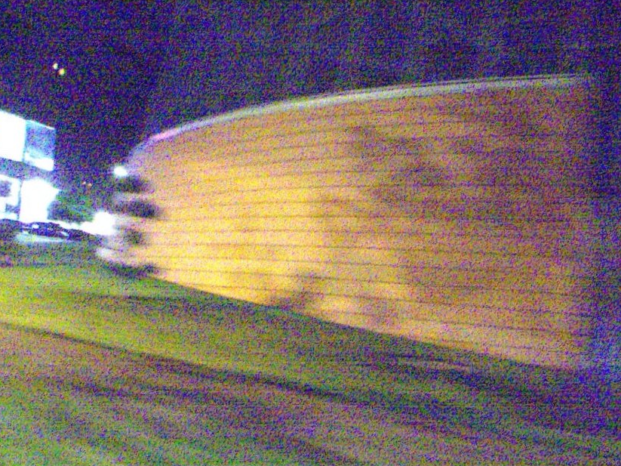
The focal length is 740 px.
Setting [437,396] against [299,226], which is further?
[299,226]

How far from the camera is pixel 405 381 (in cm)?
933

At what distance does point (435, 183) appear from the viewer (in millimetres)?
13996

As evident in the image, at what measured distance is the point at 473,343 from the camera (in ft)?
41.5

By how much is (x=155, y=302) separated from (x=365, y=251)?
408cm

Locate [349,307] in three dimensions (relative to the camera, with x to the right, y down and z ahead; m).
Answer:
(0.73, 1.34, 13.94)

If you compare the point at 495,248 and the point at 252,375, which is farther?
the point at 495,248

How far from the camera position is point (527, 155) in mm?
13417

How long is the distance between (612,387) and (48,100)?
47.5 meters

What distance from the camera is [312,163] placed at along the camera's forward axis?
1572 cm

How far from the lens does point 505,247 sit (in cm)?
1301

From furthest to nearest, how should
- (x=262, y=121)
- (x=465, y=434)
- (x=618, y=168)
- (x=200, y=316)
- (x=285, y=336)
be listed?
1. (x=262, y=121)
2. (x=200, y=316)
3. (x=285, y=336)
4. (x=618, y=168)
5. (x=465, y=434)

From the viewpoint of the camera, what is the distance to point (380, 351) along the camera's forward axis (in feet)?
37.1

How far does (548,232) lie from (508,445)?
6.48 m

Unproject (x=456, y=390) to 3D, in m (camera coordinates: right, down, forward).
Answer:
(1.81, 1.87, 9.18)

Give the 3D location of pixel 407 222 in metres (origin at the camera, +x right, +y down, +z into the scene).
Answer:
(1.79, -0.18, 13.98)

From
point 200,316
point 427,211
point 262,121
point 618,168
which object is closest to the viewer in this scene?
point 618,168

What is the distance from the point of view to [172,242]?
718 inches

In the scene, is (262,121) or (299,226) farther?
(262,121)

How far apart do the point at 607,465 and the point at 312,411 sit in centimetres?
281

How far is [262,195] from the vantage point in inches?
643

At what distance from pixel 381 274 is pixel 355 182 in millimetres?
2037

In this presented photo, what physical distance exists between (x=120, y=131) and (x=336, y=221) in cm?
4508
